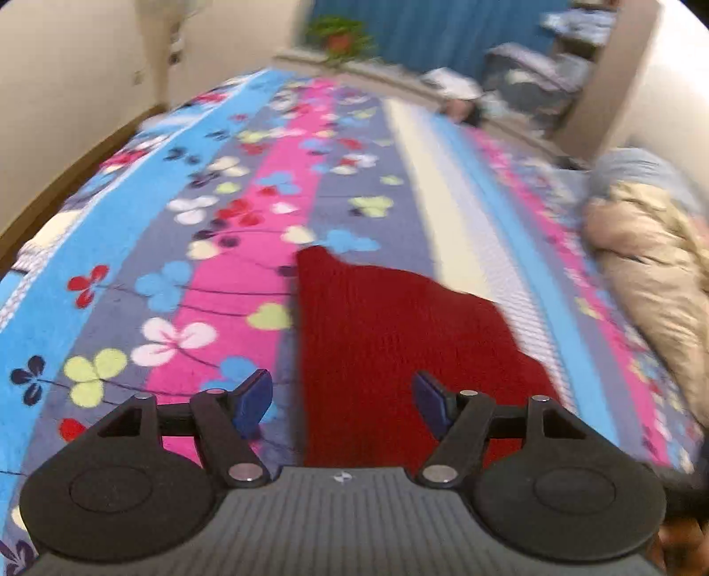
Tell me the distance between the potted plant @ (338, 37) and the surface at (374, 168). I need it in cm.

155.7 cm

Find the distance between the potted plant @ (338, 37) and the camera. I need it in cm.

154.8 cm

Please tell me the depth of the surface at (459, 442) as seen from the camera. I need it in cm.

7.0 cm

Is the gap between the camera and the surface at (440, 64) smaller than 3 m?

yes

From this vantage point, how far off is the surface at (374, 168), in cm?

68.0 cm

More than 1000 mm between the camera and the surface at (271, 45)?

yes

